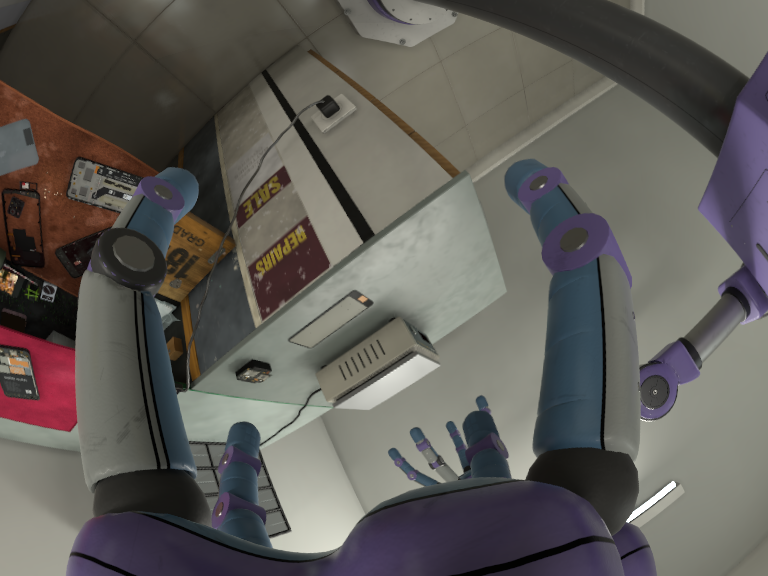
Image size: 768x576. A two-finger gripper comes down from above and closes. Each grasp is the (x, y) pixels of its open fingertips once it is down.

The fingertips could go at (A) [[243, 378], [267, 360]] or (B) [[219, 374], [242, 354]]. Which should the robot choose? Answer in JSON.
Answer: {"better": "A", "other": "misses"}

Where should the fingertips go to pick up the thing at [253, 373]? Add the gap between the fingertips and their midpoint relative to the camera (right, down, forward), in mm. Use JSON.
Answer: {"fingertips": [[233, 376], [259, 358]], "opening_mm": 69, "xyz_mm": [-243, 141, 551]}

